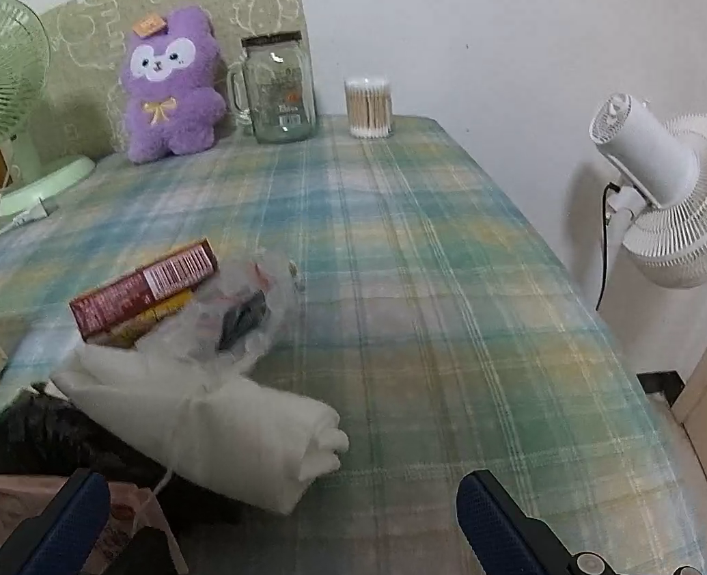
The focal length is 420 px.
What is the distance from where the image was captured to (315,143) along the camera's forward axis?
0.484 metres

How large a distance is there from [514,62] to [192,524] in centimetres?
68.7

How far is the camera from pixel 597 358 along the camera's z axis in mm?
191

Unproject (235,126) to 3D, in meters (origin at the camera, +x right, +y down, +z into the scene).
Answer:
(-0.161, -0.238, 0.565)

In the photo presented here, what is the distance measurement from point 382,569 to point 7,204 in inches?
24.81

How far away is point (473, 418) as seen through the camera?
0.165 meters

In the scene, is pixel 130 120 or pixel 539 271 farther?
pixel 130 120

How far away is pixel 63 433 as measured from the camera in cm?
10.3

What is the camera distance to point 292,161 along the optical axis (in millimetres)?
431

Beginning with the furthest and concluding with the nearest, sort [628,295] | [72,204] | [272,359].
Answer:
1. [628,295]
2. [72,204]
3. [272,359]

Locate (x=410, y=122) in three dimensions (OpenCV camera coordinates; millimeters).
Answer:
(86, -232, 559)

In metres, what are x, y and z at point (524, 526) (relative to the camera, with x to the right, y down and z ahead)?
(0.040, 0.049, 0.076)

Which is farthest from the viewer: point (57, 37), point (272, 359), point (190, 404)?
point (57, 37)

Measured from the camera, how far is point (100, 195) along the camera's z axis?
0.418 metres

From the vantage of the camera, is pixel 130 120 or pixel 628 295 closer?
pixel 130 120

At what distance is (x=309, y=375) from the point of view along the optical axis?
0.610 feet

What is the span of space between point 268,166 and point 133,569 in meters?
0.399

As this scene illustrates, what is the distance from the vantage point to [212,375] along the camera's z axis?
0.110 m

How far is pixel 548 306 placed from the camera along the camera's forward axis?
0.225 meters

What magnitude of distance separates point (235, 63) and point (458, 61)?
32.1cm

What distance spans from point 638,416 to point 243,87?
1.941ft

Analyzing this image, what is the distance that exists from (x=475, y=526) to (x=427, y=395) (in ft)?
0.275

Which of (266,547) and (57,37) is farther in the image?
(57,37)
